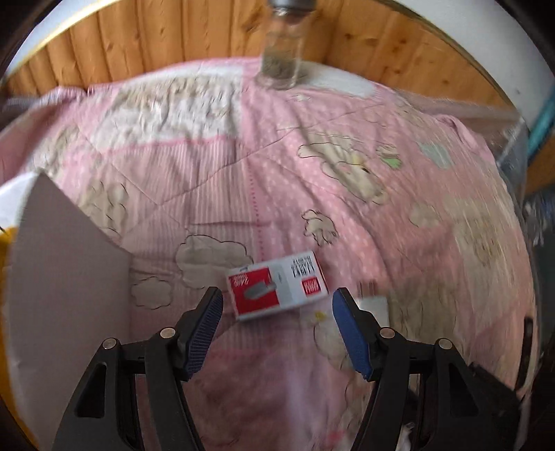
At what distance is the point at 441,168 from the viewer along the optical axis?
27.5 cm

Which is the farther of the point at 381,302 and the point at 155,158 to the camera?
the point at 155,158

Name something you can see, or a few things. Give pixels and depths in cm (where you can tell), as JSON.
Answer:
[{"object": "white cardboard container", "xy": [62, 271]}, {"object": "wooden wall panel", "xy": [173, 38]}, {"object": "quilt", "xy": [312, 167], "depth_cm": 21.8}, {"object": "metal lid", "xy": [292, 4]}, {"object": "charger", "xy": [373, 307]}]

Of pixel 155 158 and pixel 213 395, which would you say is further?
pixel 155 158

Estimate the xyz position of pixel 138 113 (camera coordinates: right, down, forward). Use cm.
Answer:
(-20.8, -18.3, 23.2)

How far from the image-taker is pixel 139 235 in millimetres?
163

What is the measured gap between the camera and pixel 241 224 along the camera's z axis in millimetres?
180

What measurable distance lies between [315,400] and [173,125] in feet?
1.08

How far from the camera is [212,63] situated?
0.29 meters

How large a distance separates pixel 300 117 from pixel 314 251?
0.19 m

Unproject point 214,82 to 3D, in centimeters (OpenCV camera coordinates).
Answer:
(-10.5, -25.8, 28.0)

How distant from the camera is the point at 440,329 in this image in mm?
162

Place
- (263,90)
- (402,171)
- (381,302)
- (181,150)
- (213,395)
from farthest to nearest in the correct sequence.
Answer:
(263,90)
(402,171)
(181,150)
(381,302)
(213,395)

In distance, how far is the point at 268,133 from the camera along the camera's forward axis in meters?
0.23

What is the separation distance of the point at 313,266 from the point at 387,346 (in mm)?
98

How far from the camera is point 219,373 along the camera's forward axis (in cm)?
12.9

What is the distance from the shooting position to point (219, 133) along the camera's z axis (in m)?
0.23

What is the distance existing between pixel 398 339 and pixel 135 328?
0.18m
